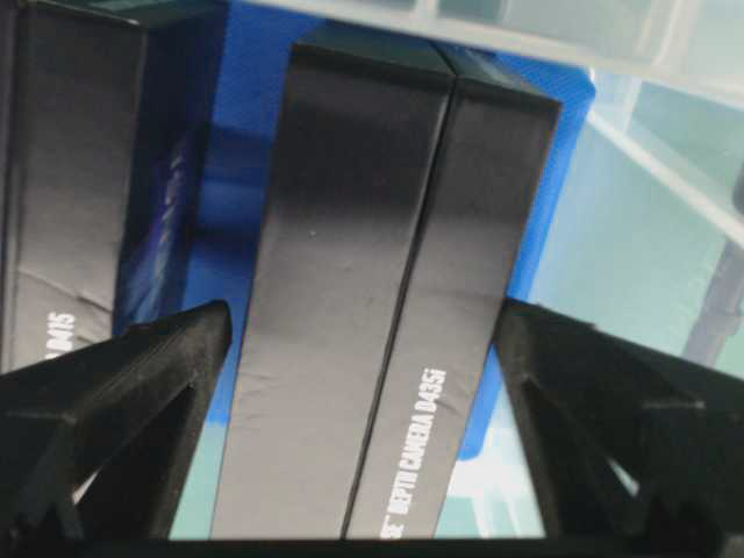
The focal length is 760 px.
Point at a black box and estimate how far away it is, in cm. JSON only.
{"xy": [365, 92], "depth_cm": 13.9}
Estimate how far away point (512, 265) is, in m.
0.153
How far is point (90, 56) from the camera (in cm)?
13.8
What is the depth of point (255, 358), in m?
0.161
